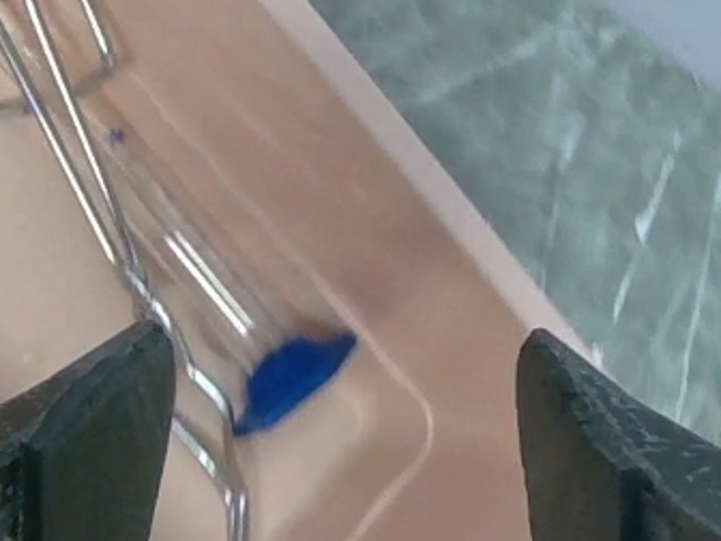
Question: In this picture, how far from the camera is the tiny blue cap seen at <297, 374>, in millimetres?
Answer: 341 millimeters.

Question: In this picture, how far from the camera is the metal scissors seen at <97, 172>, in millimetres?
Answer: 353 millimeters.

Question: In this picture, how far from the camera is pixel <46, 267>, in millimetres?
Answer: 347 millimeters.

